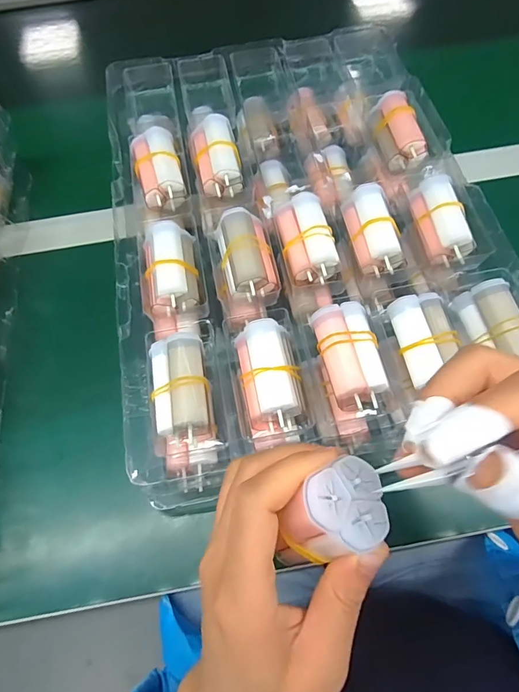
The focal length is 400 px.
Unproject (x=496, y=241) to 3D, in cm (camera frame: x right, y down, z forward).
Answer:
(17.6, -7.8, 30.3)

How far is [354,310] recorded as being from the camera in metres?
0.27

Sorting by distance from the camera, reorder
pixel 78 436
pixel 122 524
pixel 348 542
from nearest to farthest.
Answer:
pixel 348 542 < pixel 122 524 < pixel 78 436

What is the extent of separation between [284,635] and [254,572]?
35mm

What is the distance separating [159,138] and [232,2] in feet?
4.26

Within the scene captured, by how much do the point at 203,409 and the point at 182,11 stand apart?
151.8cm

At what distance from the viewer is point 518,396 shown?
0.14 m

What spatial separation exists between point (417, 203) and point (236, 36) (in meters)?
1.37

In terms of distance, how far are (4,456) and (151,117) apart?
332mm

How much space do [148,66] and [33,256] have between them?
216mm

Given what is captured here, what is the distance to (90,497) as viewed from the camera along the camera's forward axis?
0.29m

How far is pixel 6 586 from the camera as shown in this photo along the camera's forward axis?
10.53 inches

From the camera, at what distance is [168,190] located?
1.042 feet

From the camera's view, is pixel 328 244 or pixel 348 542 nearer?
pixel 348 542

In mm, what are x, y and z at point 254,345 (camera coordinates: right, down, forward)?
(-3, 0, 261)

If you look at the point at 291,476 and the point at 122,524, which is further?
the point at 122,524

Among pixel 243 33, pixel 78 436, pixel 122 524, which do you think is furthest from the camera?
pixel 243 33

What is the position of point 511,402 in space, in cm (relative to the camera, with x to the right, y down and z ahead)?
(8.4, 1.9, 13.6)

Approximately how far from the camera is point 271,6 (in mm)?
1299

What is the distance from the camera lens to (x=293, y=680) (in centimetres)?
15.9

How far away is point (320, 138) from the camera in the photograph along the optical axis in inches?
15.62

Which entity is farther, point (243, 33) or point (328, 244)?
point (243, 33)

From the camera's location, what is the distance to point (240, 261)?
0.28 meters
